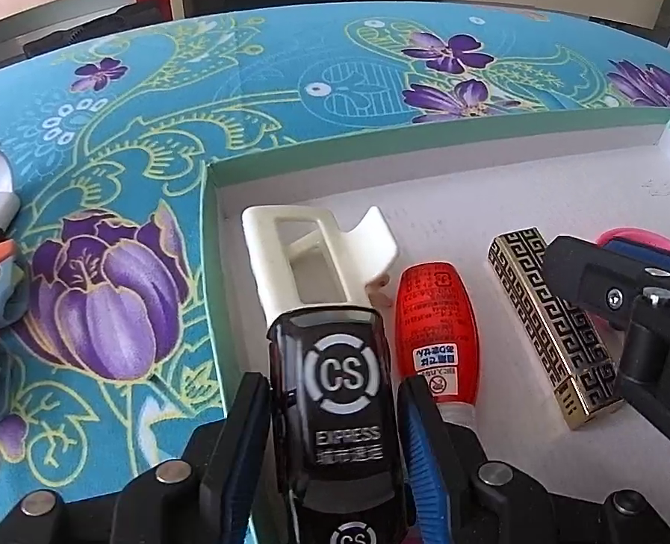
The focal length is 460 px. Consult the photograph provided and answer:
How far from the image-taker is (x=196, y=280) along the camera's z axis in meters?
0.184

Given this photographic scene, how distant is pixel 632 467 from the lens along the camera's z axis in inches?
5.11

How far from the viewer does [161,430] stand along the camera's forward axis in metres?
0.144

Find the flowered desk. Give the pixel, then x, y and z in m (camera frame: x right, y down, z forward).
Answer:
(142, 98), at (-0.119, -0.107, 0.252)

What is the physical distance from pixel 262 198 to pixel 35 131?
0.569 feet

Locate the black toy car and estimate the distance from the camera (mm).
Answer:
(337, 430), 101 mm

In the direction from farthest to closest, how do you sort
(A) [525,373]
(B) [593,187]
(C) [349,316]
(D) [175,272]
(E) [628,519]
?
(B) [593,187] → (D) [175,272] → (A) [525,373] → (C) [349,316] → (E) [628,519]

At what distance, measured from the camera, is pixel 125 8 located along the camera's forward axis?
1.087 meters

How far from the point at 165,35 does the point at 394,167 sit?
0.738 ft

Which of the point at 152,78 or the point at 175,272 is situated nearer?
the point at 175,272

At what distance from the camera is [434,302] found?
149 millimetres

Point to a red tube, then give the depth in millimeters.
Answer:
[433,330], 143 millimeters

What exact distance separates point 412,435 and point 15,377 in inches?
6.21

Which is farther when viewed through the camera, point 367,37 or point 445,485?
point 367,37

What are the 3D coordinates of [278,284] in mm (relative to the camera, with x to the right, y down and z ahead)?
(-17, 4, 141)

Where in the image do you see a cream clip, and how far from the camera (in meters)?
(314, 255), 0.156 meters

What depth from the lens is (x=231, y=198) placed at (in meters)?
0.191

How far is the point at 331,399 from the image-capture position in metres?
0.103

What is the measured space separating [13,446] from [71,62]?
0.941 feet

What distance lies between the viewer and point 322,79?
26.7 cm

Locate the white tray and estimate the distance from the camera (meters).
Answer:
(582, 188), 0.216 meters

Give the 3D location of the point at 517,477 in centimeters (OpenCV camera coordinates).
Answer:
(3.4, 3.8, 7.4)
